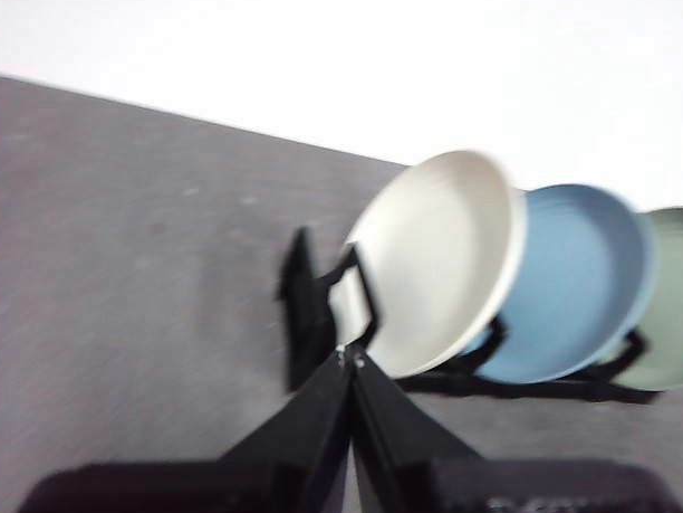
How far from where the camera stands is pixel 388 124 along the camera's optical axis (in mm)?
815

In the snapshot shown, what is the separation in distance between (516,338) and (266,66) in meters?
0.506

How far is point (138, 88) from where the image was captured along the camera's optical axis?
0.707 metres

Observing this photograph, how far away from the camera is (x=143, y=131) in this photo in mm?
661

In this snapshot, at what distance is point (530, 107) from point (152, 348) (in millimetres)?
713

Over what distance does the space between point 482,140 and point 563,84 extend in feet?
0.486

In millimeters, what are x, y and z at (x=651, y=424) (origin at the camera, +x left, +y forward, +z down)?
(-315, 512, 171)

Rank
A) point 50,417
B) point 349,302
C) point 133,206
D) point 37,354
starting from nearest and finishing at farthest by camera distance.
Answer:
point 50,417 → point 37,354 → point 349,302 → point 133,206

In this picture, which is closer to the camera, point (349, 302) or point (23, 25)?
point (349, 302)

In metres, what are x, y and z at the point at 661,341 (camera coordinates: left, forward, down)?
(-0.317, 0.500, 0.084)

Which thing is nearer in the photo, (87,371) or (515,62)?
(87,371)

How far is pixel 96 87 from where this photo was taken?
0.695 meters

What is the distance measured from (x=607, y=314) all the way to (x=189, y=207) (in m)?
0.425

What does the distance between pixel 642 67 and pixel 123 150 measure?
793 millimetres

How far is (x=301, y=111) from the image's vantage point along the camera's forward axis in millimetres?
774

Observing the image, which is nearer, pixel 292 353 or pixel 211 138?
pixel 292 353

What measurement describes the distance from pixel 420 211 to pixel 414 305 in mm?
92

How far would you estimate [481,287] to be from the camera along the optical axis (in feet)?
1.242

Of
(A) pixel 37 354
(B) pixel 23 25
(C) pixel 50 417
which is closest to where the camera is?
(C) pixel 50 417

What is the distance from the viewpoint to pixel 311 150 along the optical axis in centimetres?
78.4

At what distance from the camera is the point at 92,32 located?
0.654 meters

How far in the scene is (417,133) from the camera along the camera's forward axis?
836 millimetres

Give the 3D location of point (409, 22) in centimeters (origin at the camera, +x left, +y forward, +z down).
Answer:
(-9.5, 71.9, -32.9)
